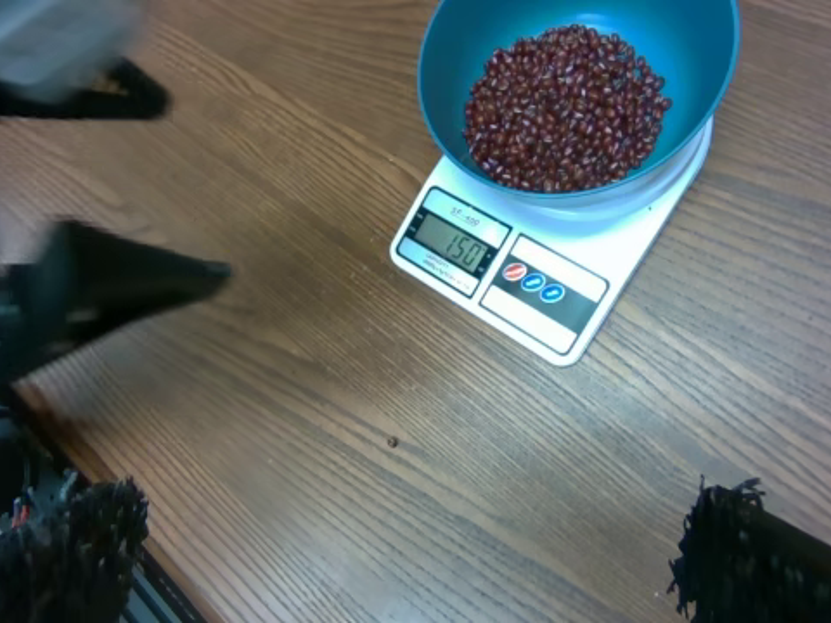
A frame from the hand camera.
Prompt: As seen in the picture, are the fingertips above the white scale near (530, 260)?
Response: No

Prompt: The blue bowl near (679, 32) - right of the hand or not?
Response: Yes

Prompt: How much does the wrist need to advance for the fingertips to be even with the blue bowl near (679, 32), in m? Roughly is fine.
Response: 0.29

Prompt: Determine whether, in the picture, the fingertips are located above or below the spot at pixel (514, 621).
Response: Above

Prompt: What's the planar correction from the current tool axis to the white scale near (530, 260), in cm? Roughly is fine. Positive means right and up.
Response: [7, -5]

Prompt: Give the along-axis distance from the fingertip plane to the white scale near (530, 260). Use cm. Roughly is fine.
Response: 28

